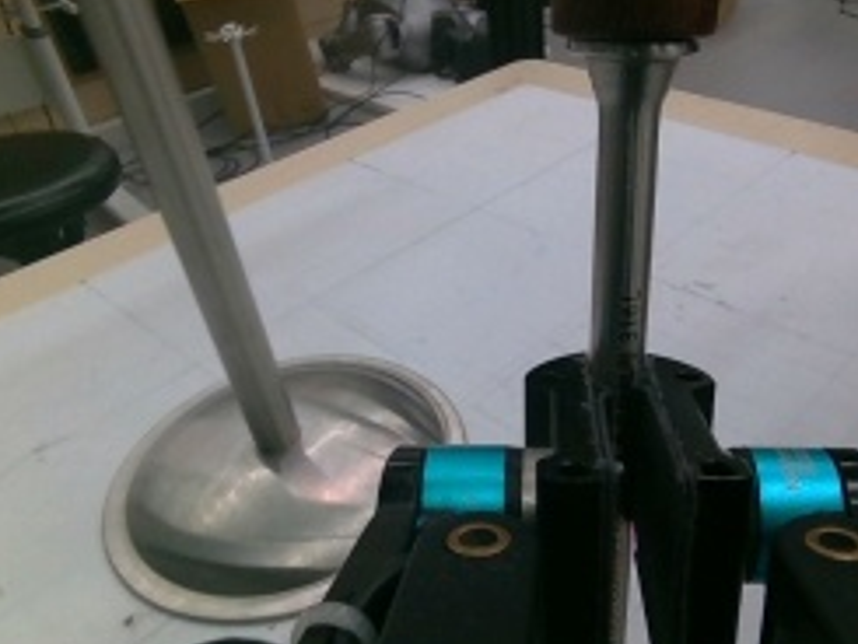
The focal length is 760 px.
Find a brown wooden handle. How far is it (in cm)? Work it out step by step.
Pixel: (614, 1)
Opposite edges: (555, 3), (716, 3)
Span in pixels = 716 - 555 = 161 px
Real span ~ 1.8 cm
Distance = focal length * real span / span in pixels = 760 * 1.8 / 161 = 8.5 cm
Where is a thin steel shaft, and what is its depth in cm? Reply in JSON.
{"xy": [120, 19], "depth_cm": 20.1}
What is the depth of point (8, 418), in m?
0.358
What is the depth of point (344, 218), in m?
0.492
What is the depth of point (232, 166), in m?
2.061
